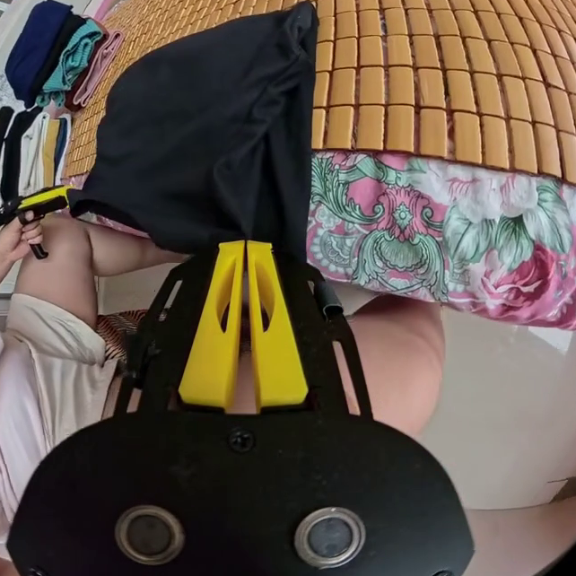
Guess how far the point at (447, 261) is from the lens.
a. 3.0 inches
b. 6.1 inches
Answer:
b. 6.1 inches
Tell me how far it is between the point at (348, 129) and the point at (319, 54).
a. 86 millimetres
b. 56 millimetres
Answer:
a. 86 millimetres
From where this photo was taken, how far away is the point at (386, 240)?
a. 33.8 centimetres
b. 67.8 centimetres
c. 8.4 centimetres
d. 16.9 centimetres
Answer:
d. 16.9 centimetres
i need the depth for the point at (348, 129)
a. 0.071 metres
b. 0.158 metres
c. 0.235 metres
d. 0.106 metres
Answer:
b. 0.158 metres
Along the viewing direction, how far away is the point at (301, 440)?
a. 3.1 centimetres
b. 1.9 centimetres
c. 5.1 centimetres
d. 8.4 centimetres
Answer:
c. 5.1 centimetres
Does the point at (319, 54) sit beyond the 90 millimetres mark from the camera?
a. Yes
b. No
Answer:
a. Yes
